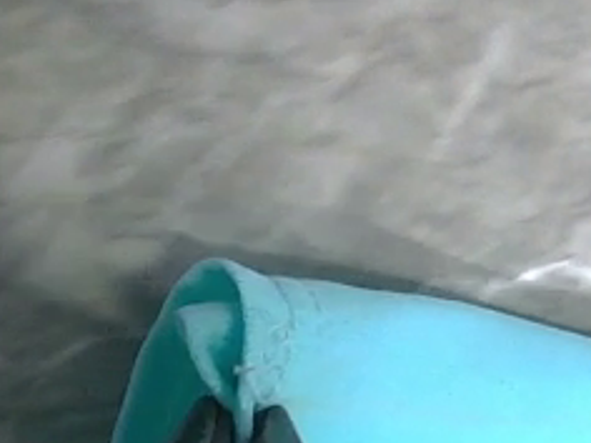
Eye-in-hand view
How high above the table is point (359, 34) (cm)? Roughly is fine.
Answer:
0cm
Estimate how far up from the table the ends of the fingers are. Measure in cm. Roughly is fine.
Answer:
2cm
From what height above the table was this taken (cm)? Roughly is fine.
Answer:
13cm
